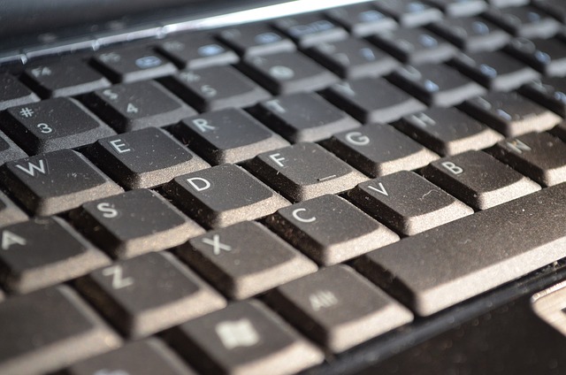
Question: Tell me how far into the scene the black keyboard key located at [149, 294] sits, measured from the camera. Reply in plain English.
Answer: Estimated at 19.1 cm.

